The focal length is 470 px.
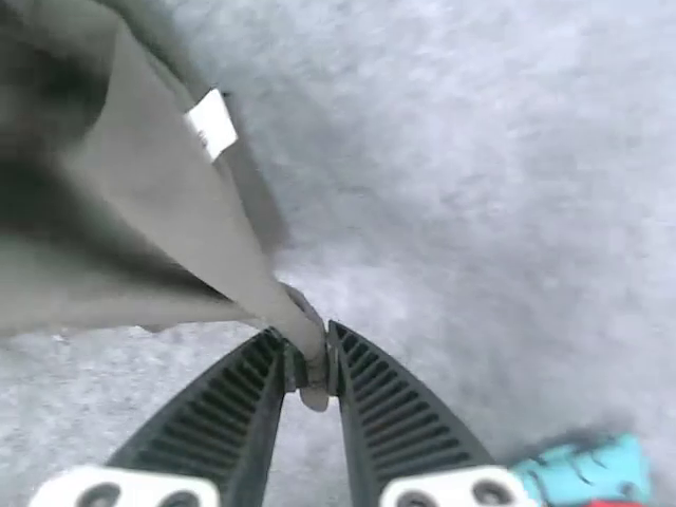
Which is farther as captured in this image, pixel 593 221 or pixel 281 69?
pixel 593 221

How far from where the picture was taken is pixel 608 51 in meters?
0.26

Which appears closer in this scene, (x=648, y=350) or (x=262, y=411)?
(x=262, y=411)

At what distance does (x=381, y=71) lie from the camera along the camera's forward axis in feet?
0.79

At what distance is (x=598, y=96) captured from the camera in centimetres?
26.8

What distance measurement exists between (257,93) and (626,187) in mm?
218

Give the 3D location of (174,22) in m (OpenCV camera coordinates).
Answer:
(-0.080, -0.106, 0.220)

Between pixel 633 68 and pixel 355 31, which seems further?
pixel 633 68

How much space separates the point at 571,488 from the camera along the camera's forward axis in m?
0.27

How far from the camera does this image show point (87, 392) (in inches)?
9.67

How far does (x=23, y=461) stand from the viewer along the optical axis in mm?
246

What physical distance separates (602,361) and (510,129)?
159 millimetres

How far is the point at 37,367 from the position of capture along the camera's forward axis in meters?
0.24

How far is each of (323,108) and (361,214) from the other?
0.06m

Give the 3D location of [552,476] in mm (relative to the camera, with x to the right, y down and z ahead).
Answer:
(117, 127, 273)

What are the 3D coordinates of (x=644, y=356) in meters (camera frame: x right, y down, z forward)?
(0.191, 0.066, 0.308)

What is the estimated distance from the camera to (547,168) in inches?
10.63

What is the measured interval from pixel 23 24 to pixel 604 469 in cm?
36.3

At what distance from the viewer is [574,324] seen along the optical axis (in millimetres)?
292

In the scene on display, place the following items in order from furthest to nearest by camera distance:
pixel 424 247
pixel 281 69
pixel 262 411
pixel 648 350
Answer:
pixel 648 350 → pixel 424 247 → pixel 281 69 → pixel 262 411

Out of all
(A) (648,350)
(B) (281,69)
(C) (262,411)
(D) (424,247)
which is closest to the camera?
(C) (262,411)

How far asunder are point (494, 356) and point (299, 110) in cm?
18.1
